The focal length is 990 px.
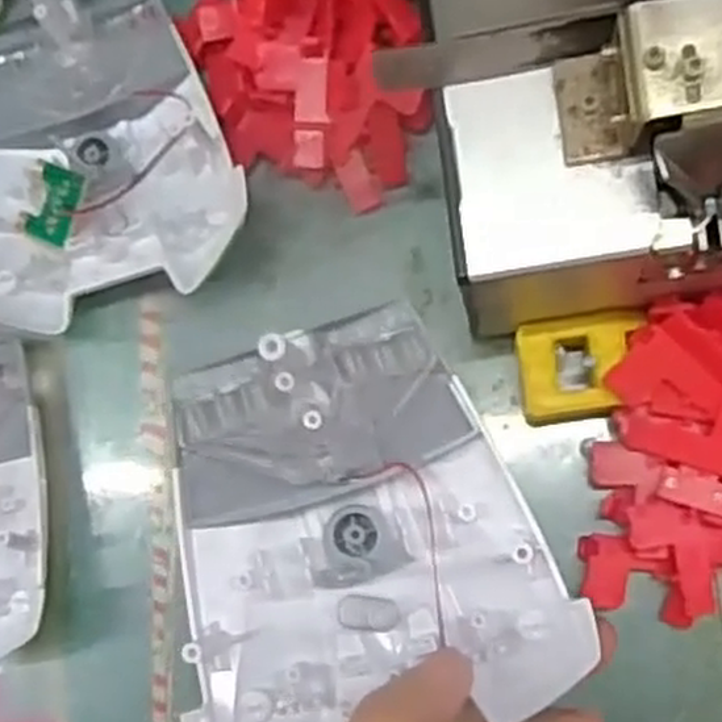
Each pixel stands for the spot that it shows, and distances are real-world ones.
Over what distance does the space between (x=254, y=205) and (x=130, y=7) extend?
7.5 cm

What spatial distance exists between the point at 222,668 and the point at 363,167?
0.169 meters

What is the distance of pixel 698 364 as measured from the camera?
0.293m

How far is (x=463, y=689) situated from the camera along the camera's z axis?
0.232 metres

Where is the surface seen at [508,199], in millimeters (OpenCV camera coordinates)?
(37, -38, 253)

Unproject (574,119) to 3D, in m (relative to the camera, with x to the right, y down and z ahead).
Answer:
(0.052, -0.056, 0.250)

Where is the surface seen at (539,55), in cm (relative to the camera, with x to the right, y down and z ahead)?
(4.3, -7.1, 25.2)

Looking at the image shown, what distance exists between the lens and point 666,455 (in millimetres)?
299

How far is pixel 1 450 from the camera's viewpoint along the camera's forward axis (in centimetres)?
33.9

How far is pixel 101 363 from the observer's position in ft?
1.143

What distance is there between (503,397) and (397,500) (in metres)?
0.084

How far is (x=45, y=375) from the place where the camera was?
13.75 inches

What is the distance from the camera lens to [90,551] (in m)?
0.341

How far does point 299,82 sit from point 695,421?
0.162 m

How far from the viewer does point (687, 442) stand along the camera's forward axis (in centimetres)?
29.8

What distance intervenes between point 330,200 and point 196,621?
0.504 feet

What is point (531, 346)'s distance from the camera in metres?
0.306

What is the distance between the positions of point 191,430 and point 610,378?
0.127m
